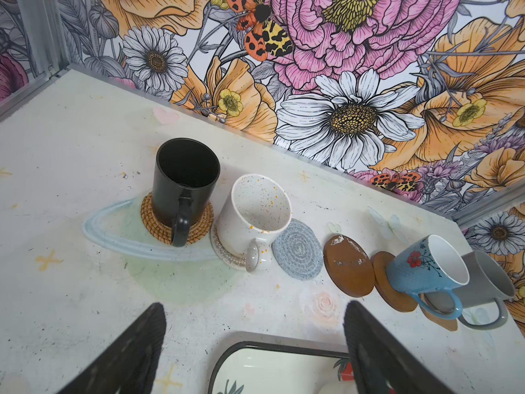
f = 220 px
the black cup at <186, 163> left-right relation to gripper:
left
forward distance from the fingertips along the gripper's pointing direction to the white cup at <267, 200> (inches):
9.6
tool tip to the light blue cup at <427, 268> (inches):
15.6
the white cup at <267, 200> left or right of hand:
right
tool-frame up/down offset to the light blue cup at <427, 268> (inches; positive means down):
7.2
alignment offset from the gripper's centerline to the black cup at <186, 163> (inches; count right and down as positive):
[-3.9, 1.0]
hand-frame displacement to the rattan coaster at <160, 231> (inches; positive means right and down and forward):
[-5.3, 4.1, 7.8]
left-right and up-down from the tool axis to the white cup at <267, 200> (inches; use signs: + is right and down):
[0.8, 3.2]
